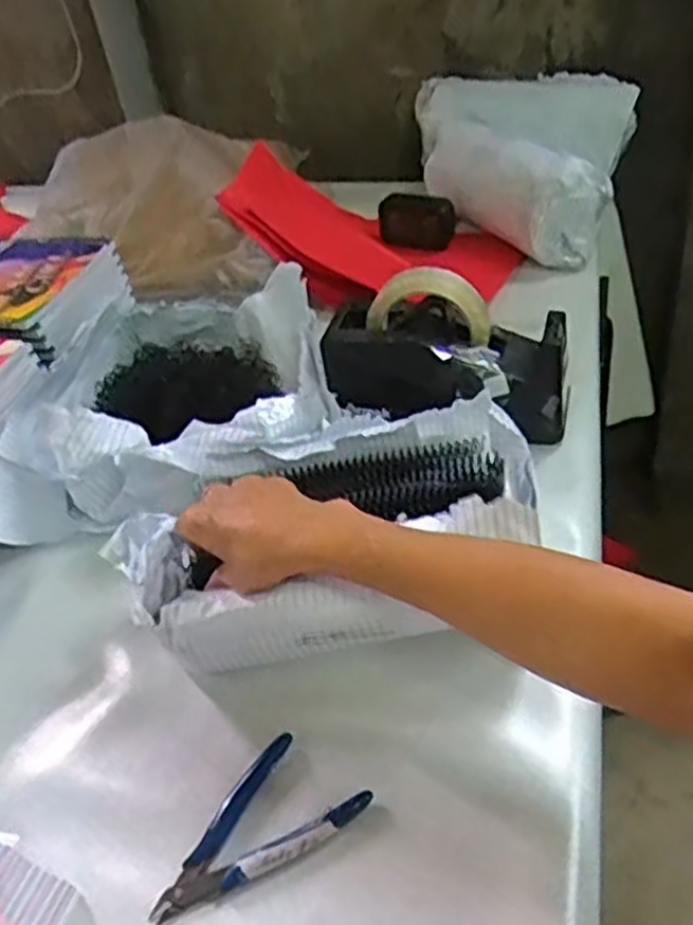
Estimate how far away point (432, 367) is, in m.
0.625
